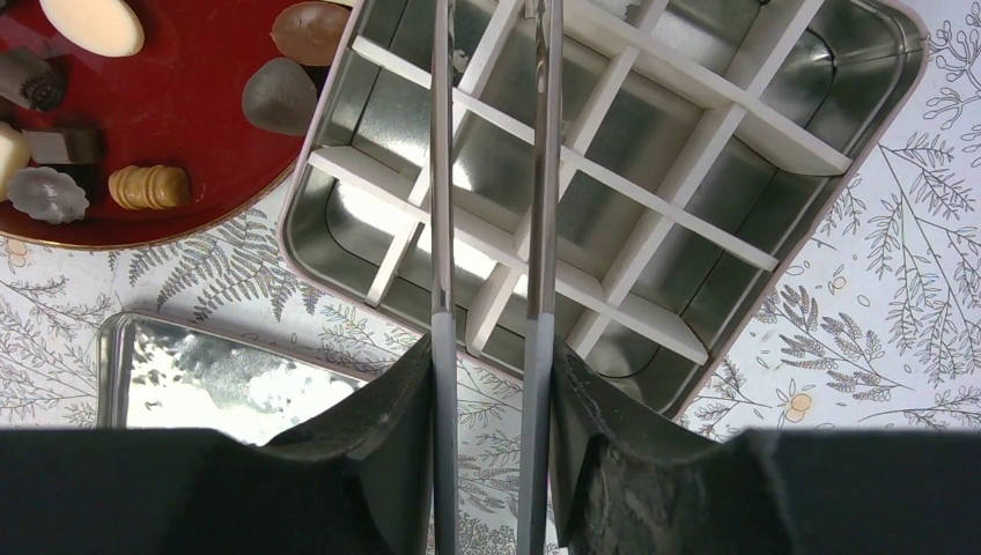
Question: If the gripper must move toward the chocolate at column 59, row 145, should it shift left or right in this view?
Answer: left

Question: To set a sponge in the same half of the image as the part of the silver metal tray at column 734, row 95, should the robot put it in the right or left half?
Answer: right

